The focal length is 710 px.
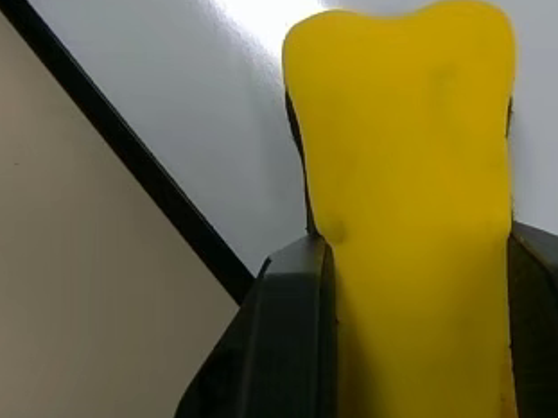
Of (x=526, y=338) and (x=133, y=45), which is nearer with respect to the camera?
(x=526, y=338)

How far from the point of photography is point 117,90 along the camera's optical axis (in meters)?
0.123

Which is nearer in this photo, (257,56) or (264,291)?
(264,291)

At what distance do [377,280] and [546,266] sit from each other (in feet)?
0.078

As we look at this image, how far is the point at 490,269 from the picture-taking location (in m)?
0.094

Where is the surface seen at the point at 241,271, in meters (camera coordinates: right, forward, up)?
(-0.006, 0.115, -0.010)

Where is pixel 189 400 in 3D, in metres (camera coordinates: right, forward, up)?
(-0.008, 0.070, -0.019)

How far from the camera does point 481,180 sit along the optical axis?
0.097m

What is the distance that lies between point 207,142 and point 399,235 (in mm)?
40

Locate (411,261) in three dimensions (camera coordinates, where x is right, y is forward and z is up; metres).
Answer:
(0.018, 0.095, -0.007)

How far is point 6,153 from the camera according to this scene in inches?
4.95

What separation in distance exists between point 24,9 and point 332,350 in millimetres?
85

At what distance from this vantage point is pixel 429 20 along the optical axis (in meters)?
0.103

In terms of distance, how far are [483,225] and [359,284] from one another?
1.9 centimetres

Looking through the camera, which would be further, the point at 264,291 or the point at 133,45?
the point at 133,45

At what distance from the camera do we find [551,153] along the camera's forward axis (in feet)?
0.375

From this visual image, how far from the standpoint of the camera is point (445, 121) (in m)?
0.100

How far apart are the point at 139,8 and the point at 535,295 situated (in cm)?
8.4

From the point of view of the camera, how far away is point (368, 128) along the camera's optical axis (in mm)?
101

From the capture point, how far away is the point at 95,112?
0.123m
